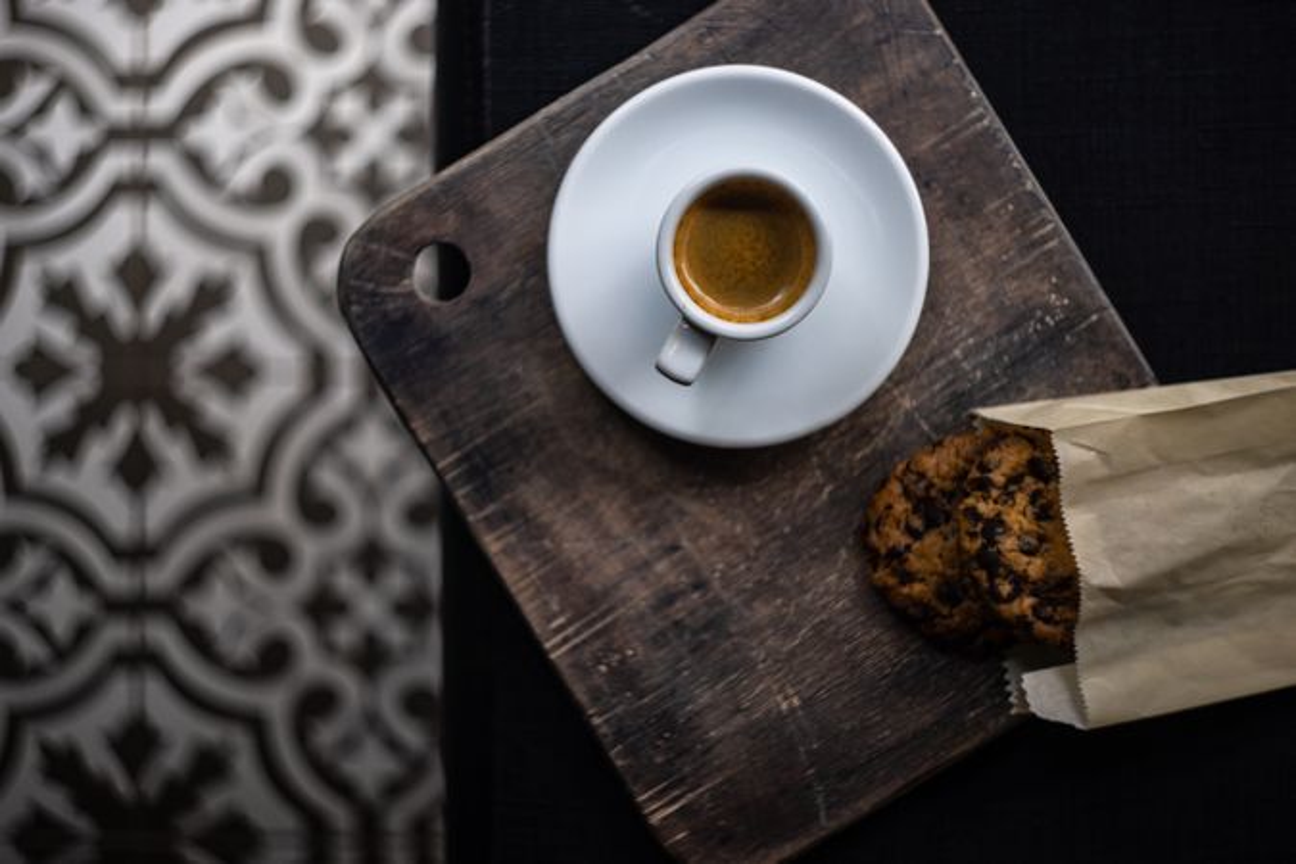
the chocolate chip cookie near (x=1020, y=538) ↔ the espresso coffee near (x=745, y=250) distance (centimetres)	13.1
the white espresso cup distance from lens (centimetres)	60.0
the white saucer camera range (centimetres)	63.0
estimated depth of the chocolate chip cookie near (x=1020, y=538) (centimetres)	61.9
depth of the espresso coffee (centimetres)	62.2
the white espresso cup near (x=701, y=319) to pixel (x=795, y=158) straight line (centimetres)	7.3
